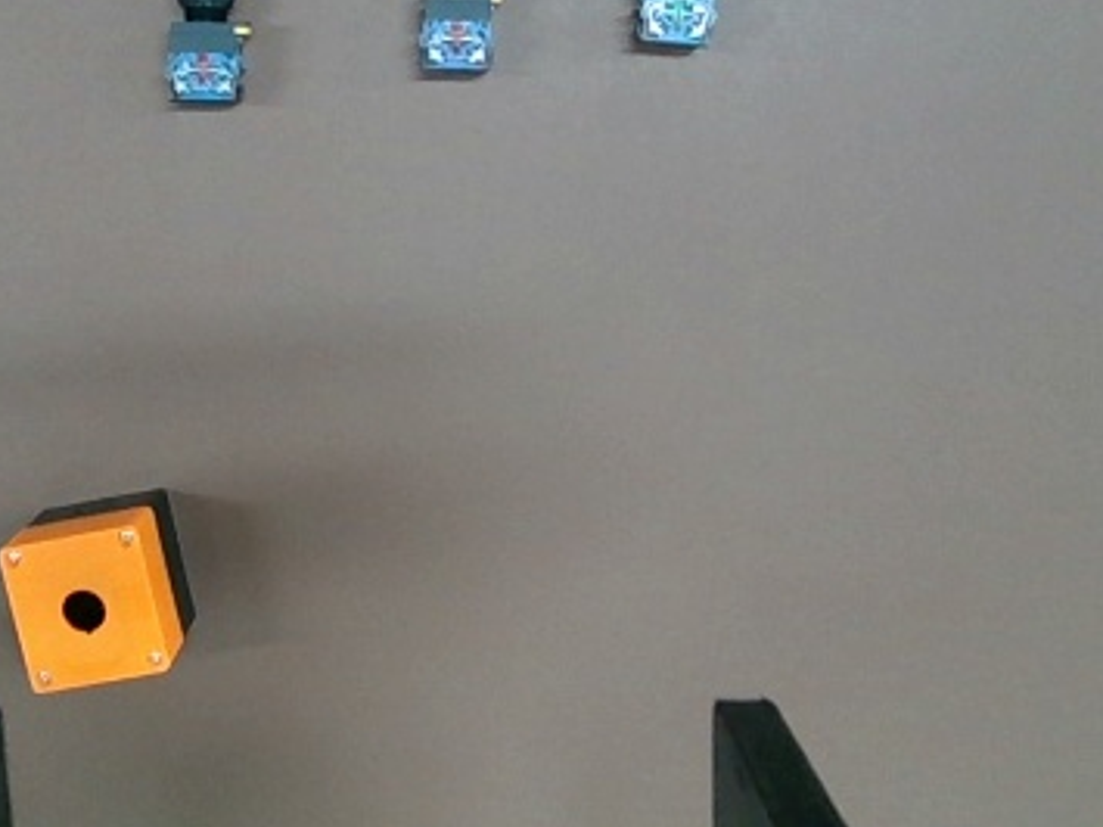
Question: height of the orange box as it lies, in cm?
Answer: 6.4 cm

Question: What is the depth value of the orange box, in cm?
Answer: 59.4 cm

